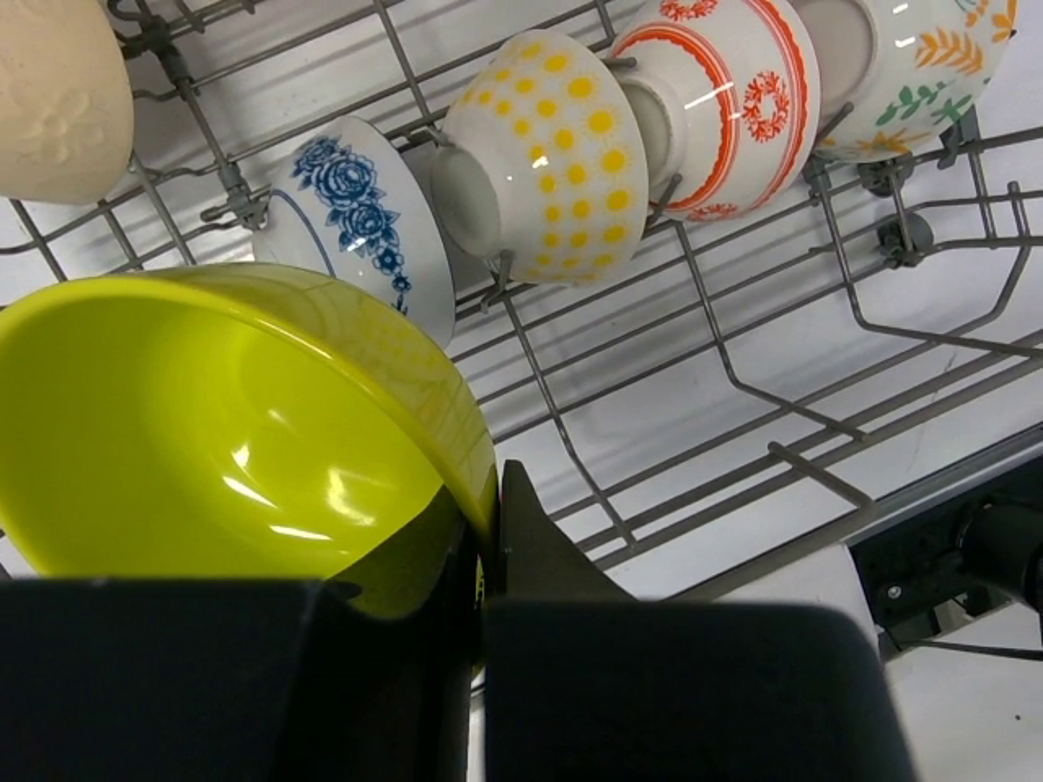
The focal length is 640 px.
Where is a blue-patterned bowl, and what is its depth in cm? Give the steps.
Position in the image: (349, 212)
Edge pixels: (280, 175), (445, 253)
Apparent size = sqrt((445 - 280)^2 + (253 - 175)^2) = 183 px
Real size: about 7.9 cm
Distance from the camera = focal length * real size / apparent size = 640 * 7.9 / 183 = 27.6 cm
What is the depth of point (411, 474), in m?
0.167
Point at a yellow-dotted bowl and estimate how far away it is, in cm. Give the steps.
Position in the image: (541, 171)
Edge pixels: (540, 31), (540, 281)
Apparent size = 281 - 31 = 250 px
Real size: about 10.6 cm
Distance from the camera = focal length * real size / apparent size = 640 * 10.6 / 250 = 27.1 cm
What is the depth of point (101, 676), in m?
0.030
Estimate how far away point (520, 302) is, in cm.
37.5
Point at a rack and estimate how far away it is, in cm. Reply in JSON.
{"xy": [154, 31], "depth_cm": 30.8}
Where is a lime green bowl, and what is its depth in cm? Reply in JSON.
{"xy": [237, 419], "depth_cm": 16.7}
